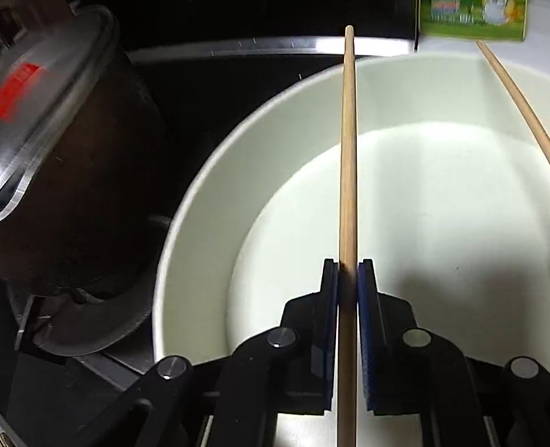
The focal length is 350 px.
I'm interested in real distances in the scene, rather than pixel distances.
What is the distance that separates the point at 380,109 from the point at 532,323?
0.560 ft

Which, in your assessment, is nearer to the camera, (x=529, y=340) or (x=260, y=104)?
(x=529, y=340)

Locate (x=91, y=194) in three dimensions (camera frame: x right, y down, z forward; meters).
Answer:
(-0.100, -0.012, 0.170)

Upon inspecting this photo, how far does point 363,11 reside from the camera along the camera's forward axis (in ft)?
0.965

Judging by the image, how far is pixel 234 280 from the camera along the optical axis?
216mm

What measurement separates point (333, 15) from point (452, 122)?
181 millimetres

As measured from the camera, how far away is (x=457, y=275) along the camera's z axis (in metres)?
0.179

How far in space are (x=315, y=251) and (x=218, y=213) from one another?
6.2 cm

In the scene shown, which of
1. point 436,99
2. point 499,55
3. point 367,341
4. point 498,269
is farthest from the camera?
point 499,55

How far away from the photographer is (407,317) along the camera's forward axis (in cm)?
8.6

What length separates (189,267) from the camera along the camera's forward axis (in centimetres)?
18.0

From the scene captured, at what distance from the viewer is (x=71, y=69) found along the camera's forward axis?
0.142 metres

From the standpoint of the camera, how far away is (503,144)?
0.205 m

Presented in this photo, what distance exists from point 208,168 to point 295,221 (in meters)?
0.068

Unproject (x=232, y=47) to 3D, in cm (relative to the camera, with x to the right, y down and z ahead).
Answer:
(-5.8, -20.8, 38.4)

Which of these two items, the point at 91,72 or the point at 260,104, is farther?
the point at 260,104

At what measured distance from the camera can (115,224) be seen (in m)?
0.193

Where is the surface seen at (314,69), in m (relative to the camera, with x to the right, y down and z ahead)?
(0.036, -0.155, 0.330)

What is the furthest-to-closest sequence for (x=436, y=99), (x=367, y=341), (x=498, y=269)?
1. (x=436, y=99)
2. (x=498, y=269)
3. (x=367, y=341)

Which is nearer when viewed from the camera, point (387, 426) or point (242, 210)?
point (387, 426)

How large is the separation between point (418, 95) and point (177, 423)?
9.07 inches

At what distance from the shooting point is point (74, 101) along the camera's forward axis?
139mm

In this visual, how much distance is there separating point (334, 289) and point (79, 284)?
0.175 m
